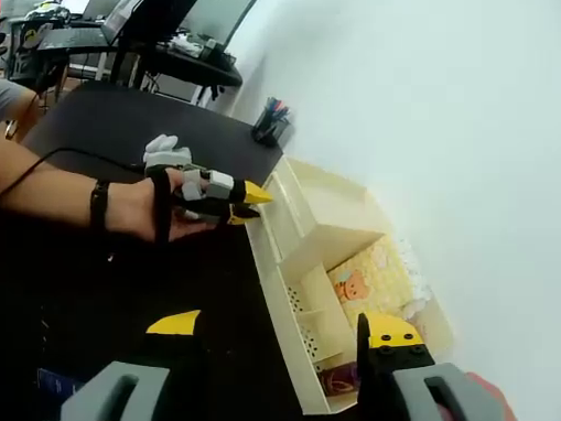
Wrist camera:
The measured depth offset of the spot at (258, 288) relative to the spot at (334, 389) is 12.1 cm.
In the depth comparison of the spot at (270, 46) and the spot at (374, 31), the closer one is the spot at (374, 31).
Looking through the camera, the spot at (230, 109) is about 128.0 cm away.
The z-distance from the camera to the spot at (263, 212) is 36.8 cm.
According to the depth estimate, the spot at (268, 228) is 34.8 cm from the camera.
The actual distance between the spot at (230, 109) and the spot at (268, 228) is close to 115.7 cm.
